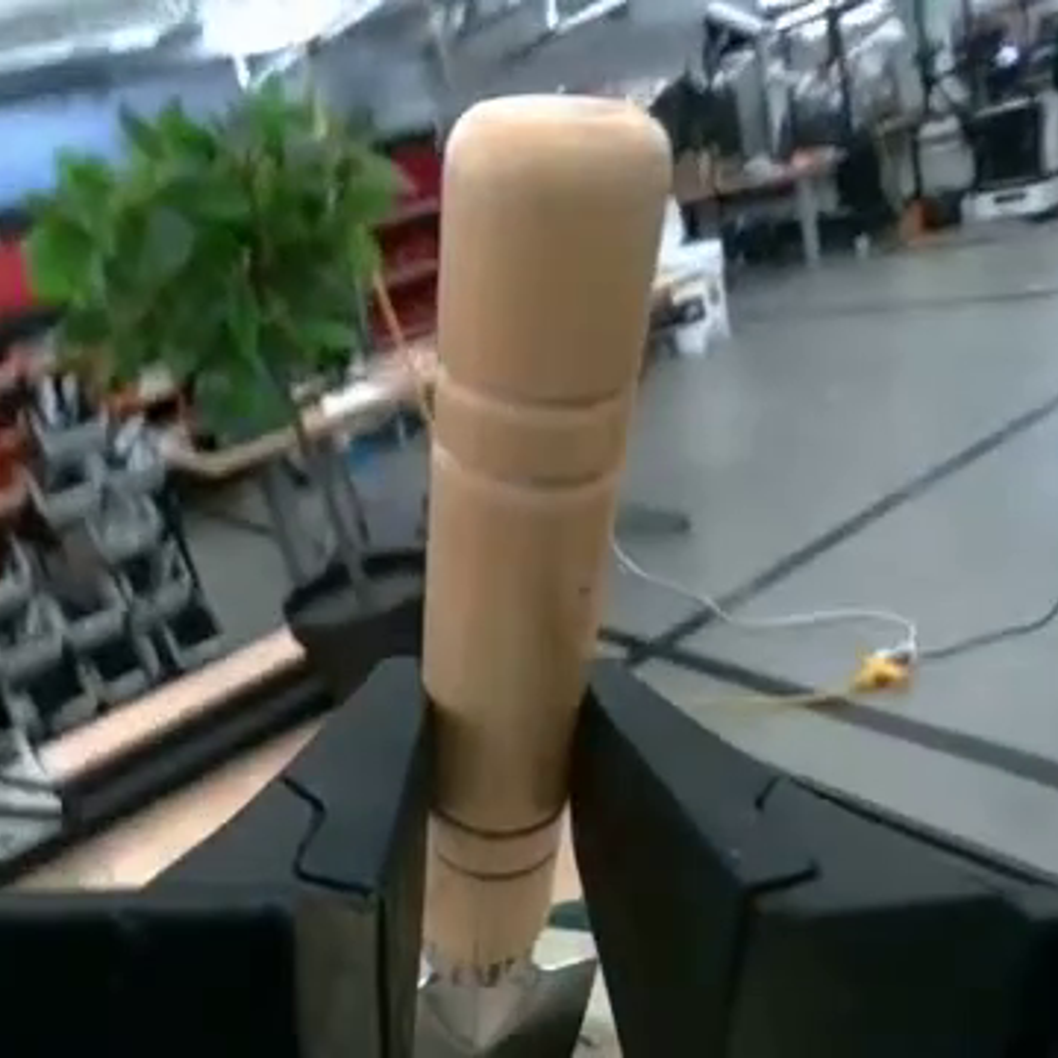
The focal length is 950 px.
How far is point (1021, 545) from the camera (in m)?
2.38
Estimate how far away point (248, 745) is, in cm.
68.8
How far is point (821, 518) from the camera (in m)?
2.87
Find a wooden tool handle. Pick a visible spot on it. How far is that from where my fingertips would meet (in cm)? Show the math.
Where the fingertips would meet: at (487, 696), depth ~ 10.9 cm
Wooden tool handle: at (542, 409), depth ~ 7.6 cm
Forward = object depth - fingertip depth = 7.6 - 10.9 = -3.3 cm
Right of the fingertips ~ 0.1 cm
Down from the fingertips ~ -2.8 cm
Distance = sqrt(forward**2 + right**2 + down**2) = sqrt((-3.3)**2 + 0.1**2 + (-2.8)**2) = 4.3 cm
